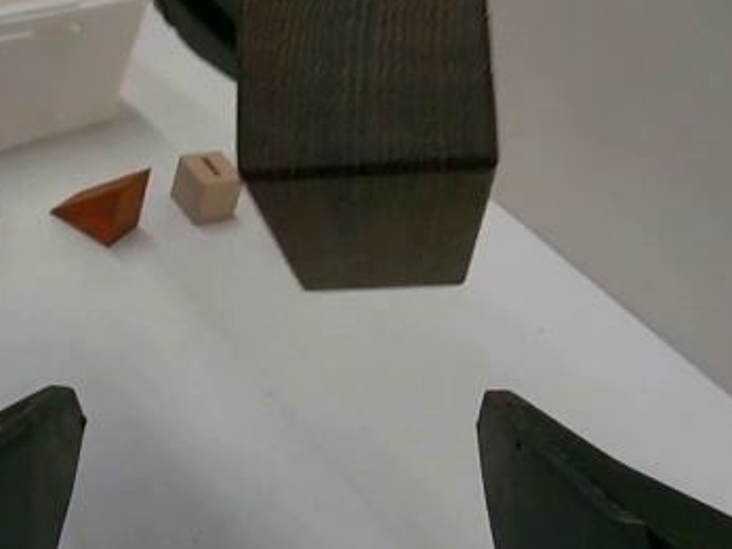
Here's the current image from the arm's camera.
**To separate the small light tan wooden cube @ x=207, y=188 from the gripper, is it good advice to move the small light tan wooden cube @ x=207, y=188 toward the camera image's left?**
Yes.

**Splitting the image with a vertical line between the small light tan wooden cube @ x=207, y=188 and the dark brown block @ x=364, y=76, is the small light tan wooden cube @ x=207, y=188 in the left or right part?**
Left.

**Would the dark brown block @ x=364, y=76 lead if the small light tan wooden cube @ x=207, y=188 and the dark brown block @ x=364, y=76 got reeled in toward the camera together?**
Yes.

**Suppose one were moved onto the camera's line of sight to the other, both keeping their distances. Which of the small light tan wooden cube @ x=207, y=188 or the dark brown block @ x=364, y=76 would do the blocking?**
The dark brown block.

